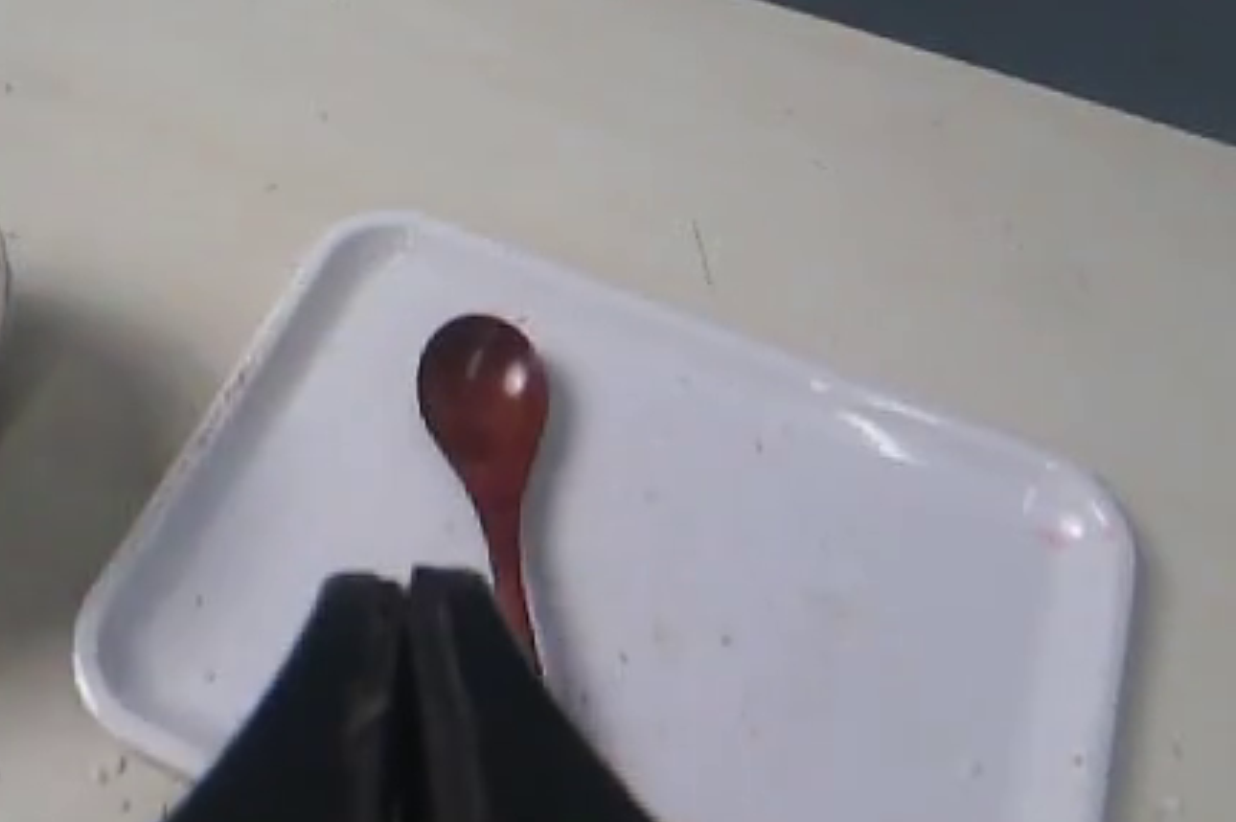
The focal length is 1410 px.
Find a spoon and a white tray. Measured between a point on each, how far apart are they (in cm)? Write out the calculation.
Spoon: at (481, 366), depth ≈ 42.6 cm
White tray: at (832, 610), depth ≈ 39.7 cm
Difference across the image ≈ 11.7 cm
Depth difference = 42.6 - 39.7 = 2.9 cm
Total distance = sqrt(difference across the image^2 + depth difference^2) = sqrt(11.7^2 + 2.9^2) = 12.1 cm
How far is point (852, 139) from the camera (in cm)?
50.9
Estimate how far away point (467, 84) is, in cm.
51.4
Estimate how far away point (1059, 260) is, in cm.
48.0
